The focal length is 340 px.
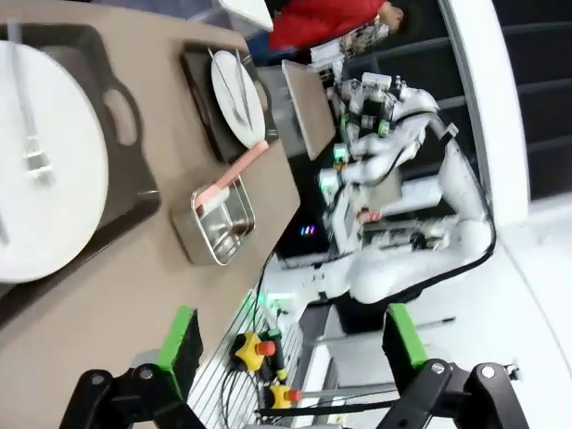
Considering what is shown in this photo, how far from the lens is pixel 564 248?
2.653 metres

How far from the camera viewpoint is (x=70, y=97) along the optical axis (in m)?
0.325

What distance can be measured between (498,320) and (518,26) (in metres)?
3.263

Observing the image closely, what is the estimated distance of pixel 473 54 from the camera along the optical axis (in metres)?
3.162

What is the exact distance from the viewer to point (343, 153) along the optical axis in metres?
2.621

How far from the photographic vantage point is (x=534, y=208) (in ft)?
11.715

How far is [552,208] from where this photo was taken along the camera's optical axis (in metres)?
3.381

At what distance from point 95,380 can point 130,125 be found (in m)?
0.439

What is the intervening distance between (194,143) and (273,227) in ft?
1.140

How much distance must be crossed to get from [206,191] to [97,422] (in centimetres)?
44.6

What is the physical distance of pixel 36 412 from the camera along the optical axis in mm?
219

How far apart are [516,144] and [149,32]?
4253mm

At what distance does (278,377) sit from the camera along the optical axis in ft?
3.150

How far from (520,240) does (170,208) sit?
3838 millimetres

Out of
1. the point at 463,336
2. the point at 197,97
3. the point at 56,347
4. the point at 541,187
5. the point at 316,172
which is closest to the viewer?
the point at 56,347

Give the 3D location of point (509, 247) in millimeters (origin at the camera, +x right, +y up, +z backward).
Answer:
(2437, -355, -3106)

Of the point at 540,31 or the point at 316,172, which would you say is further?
the point at 540,31

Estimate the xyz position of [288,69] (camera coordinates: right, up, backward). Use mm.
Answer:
(16, 876, -1918)

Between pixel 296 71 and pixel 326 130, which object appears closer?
pixel 296 71

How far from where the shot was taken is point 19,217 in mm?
254

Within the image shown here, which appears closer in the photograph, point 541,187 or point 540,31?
point 540,31

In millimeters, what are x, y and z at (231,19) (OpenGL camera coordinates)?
(-198, 702, -1067)

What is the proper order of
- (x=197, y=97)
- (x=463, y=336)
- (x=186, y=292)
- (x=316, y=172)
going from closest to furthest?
(x=186, y=292)
(x=197, y=97)
(x=316, y=172)
(x=463, y=336)
